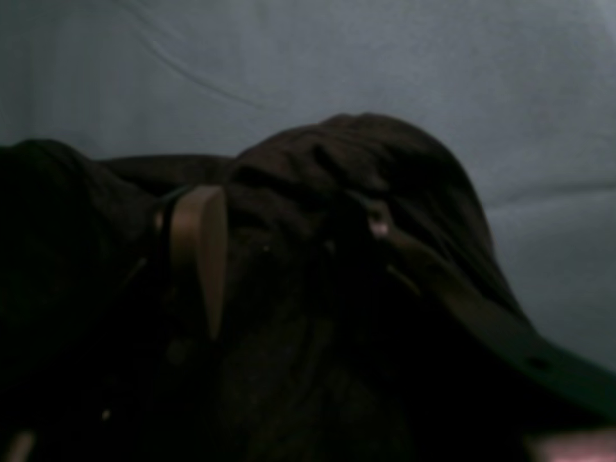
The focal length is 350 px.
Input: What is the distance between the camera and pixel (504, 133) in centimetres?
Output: 23.1
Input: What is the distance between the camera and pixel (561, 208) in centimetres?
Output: 22.0
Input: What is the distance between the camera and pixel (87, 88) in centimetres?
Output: 21.8
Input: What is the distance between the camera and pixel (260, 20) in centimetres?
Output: 24.1
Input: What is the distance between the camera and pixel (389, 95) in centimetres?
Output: 23.2
